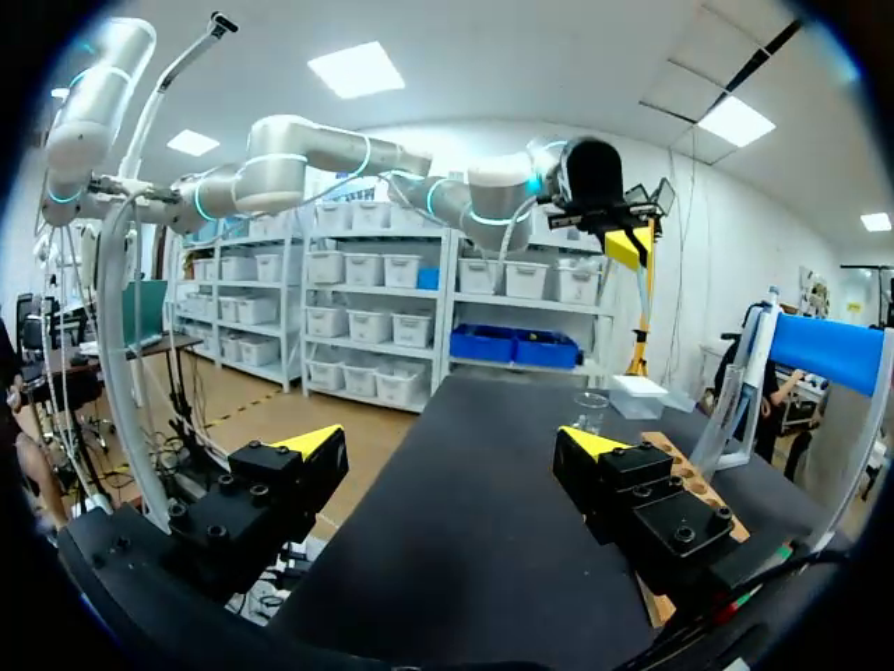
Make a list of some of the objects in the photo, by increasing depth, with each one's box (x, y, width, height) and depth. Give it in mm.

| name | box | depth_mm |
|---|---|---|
| white storage bin | [557, 267, 42, 38] | 1798 |
| blue plastic bin | [514, 330, 66, 39] | 1835 |
| white storage bin | [506, 261, 43, 38] | 1880 |
| blue plastic bin | [450, 324, 67, 39] | 1916 |
| white storage bin | [460, 259, 41, 36] | 1966 |
| blue plastic bin | [416, 267, 24, 24] | 2040 |
| white storage bin | [307, 250, 38, 34] | 2056 |
| white storage bin | [383, 254, 39, 34] | 2063 |
| white storage bin | [352, 200, 39, 31] | 2065 |
| white storage bin | [344, 253, 39, 34] | 2093 |
| white storage bin | [316, 203, 36, 30] | 2094 |
| white metal shelf | [305, 336, 129, 25] | 2099 |
| white storage bin | [346, 309, 47, 35] | 2108 |
| white storage bin | [393, 313, 40, 35] | 2111 |
| white storage bin | [306, 306, 42, 31] | 2140 |
| white storage bin | [307, 361, 37, 30] | 2197 |
| white storage bin | [221, 256, 36, 25] | 2350 |
| white storage bin | [237, 298, 41, 26] | 2377 |
| white storage bin | [239, 338, 40, 28] | 2428 |

